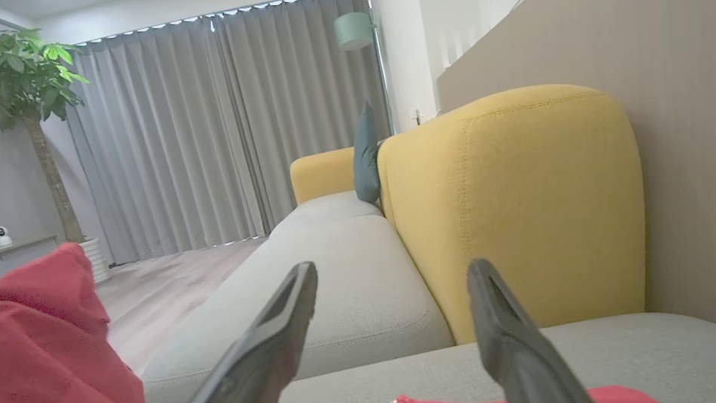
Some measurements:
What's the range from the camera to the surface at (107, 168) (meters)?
Depth: 3.753 m.
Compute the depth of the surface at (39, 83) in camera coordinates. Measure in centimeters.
Roughly 297.8 cm.
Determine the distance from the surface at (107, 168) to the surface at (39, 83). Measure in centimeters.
Best guess: 96.1 cm.
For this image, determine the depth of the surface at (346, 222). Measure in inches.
Somewhere near 60.5 in.
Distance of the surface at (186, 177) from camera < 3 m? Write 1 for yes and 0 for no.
0
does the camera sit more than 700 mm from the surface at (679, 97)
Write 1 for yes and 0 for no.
0
